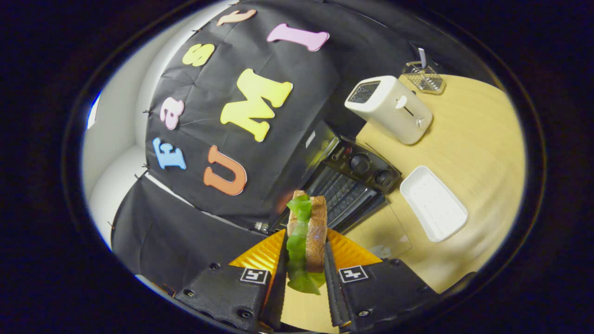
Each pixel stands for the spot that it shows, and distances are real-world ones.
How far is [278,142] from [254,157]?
0.554ft

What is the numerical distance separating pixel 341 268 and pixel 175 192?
145.7 cm

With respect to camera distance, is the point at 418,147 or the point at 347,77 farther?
the point at 347,77

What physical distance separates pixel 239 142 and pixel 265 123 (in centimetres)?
18.7

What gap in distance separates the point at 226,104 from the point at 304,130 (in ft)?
1.427

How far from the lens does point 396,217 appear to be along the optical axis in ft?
0.867

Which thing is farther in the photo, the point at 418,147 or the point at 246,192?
the point at 246,192

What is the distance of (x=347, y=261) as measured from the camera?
7.8 cm

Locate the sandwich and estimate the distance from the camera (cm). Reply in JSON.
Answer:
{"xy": [306, 241], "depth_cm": 10.6}

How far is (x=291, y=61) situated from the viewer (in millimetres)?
490

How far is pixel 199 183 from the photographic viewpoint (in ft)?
2.955

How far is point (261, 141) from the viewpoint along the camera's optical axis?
722 millimetres

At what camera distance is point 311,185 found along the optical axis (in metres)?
0.289

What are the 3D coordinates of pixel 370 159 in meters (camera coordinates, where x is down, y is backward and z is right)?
(-0.022, -0.246, 0.128)

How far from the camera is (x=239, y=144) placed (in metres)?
0.740

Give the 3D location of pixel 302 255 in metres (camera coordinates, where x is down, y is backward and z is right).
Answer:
(0.076, -0.100, 0.003)

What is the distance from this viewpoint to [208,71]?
521 millimetres

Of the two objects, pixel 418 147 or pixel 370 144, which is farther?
pixel 370 144
